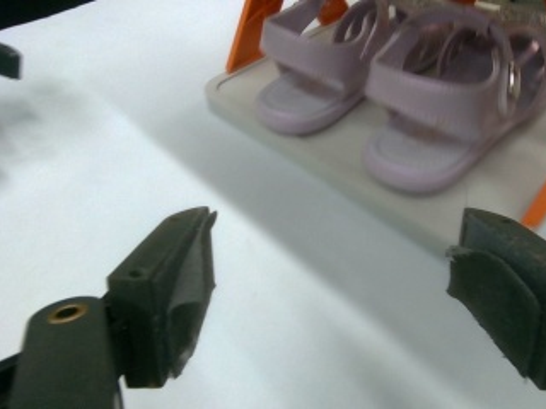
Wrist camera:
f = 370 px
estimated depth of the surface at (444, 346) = 14.5 cm
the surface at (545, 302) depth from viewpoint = 6.6 cm
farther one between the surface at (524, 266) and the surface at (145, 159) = the surface at (145, 159)
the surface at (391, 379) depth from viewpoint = 14.1 cm
